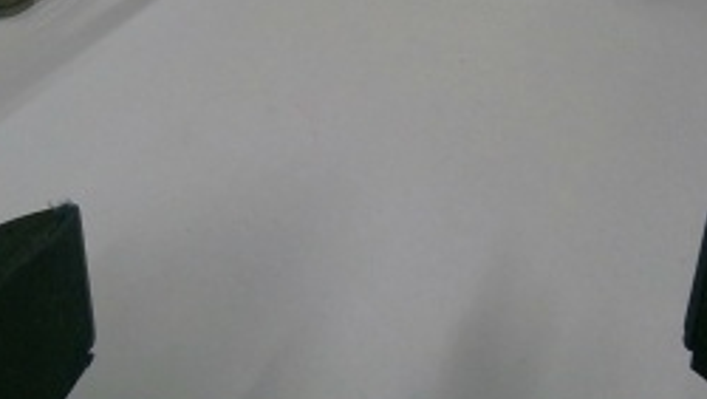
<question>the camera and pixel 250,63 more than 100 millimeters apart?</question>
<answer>Yes</answer>
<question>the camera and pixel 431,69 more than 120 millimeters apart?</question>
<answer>Yes</answer>
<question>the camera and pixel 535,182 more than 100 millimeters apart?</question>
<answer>Yes</answer>
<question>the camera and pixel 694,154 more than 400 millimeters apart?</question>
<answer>No</answer>
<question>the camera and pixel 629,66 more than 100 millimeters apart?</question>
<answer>Yes</answer>
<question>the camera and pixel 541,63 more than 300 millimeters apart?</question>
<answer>No</answer>
